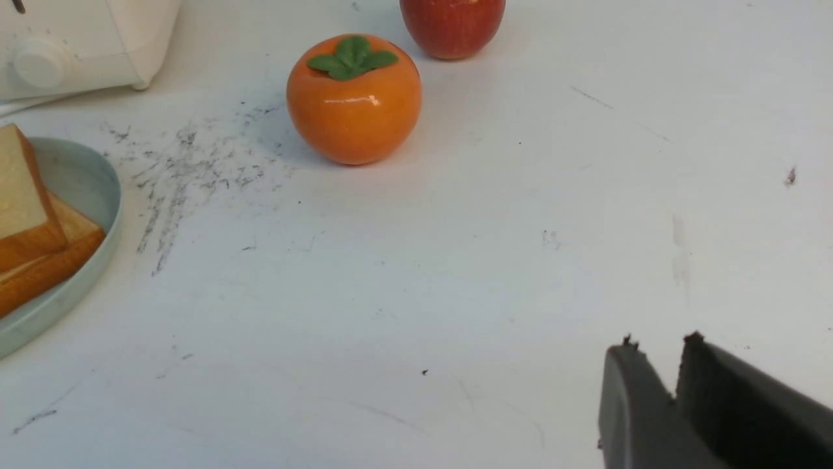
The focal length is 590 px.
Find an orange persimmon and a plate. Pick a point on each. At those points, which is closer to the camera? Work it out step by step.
Orange persimmon: pixel (354, 85), depth ≈ 33.0 cm
Plate: pixel (79, 176), depth ≈ 36.4 cm
Compare the depths: 33.0 < 36.4
Closer to the camera: orange persimmon
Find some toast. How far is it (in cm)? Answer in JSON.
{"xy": [27, 281], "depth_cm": 28.7}
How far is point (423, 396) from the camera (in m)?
0.250
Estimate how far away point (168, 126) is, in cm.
41.2
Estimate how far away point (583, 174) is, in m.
0.357
